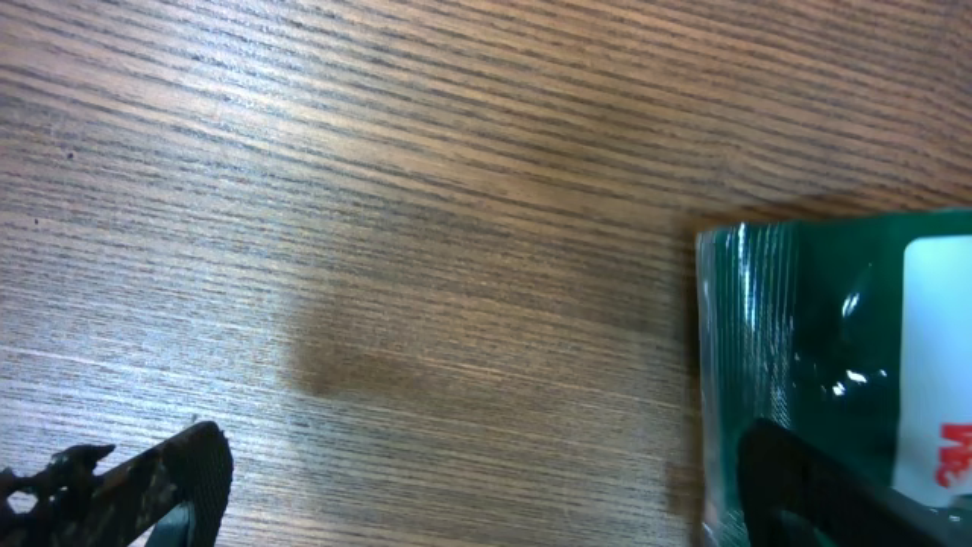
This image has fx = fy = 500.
Horizontal and vertical move so the jaws point at the package? Give it in mm. Format: JSON Positive means right and down.
Answer:
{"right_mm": 77, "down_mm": -20}
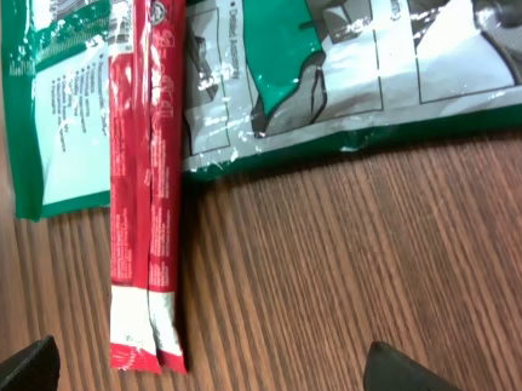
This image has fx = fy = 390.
Horizontal and vertical move so the jaws point at the package at pixel <325, 76>? Give it in mm. Format: JSON Use signs: + is right and down.
Answer:
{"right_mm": 33, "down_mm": -61}
